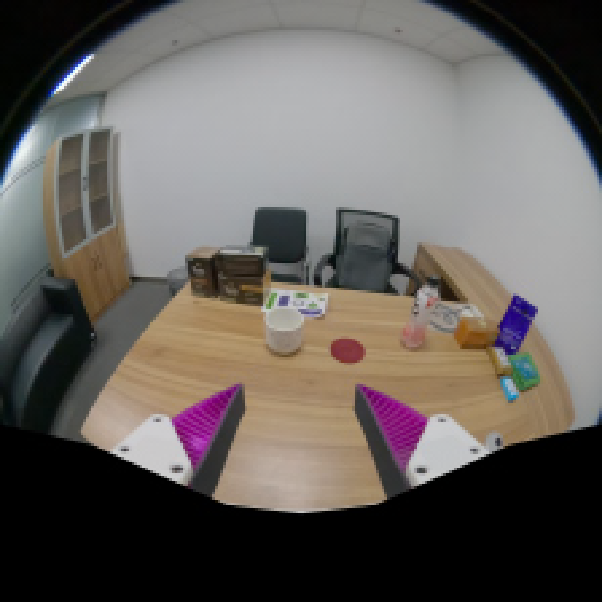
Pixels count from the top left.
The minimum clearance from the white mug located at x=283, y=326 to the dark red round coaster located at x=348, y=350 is 0.08 metres.
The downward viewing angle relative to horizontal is 34 deg.
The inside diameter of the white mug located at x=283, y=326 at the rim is 0.08 metres.
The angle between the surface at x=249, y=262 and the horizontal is 86 deg.
